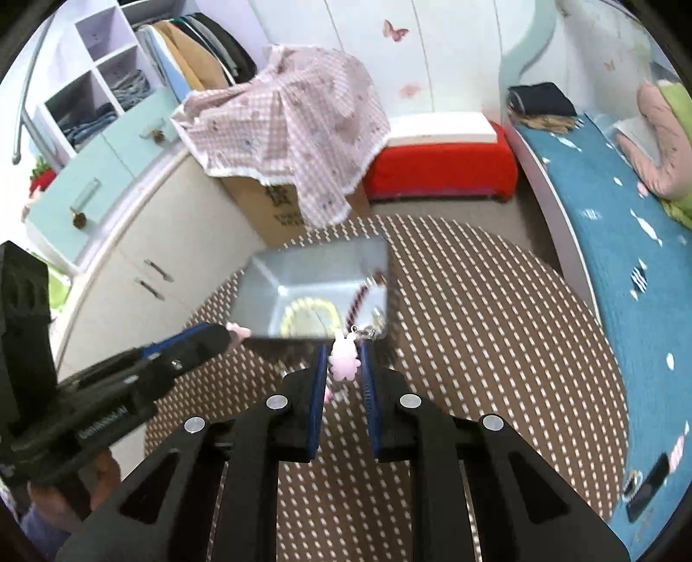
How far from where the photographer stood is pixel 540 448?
0.474 ft

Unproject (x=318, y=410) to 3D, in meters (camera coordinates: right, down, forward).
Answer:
(-0.007, 0.040, 0.080)

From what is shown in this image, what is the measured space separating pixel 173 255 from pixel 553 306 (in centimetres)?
100.0

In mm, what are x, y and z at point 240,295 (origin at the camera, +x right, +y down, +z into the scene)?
(-98, 7, 248)

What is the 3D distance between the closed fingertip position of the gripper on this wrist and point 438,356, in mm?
131

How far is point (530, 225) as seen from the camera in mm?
1051

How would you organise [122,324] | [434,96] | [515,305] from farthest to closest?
[434,96] > [122,324] > [515,305]

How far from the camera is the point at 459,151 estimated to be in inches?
39.97

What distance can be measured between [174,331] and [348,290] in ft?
2.628

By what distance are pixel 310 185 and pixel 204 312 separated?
0.554m

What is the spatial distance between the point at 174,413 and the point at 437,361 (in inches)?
12.67

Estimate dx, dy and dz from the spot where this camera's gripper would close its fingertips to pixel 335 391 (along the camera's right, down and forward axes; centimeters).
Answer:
(-0.6, 5.9, 10.5)

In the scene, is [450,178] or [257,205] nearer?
[257,205]

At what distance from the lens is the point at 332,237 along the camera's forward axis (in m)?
0.349

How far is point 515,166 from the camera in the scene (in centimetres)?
97.3

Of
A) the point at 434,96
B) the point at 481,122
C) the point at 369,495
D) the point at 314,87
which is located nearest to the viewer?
the point at 369,495

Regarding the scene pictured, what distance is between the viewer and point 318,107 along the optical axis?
0.744m

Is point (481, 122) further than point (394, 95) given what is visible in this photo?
No

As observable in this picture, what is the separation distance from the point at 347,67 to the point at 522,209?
42.99 inches

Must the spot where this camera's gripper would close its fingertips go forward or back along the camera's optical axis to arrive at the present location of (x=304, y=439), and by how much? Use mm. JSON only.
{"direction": "back", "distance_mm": 62}

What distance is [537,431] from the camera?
0.154 meters

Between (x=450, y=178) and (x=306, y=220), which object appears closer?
(x=306, y=220)

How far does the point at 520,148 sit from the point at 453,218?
1.659 feet

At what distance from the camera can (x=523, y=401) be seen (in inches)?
6.86

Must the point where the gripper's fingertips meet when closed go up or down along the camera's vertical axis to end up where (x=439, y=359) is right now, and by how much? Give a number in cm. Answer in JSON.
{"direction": "down", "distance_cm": 2.8}

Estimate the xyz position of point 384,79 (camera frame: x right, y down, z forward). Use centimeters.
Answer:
(22.8, -108.9, 107.4)

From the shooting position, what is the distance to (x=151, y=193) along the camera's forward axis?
682 mm
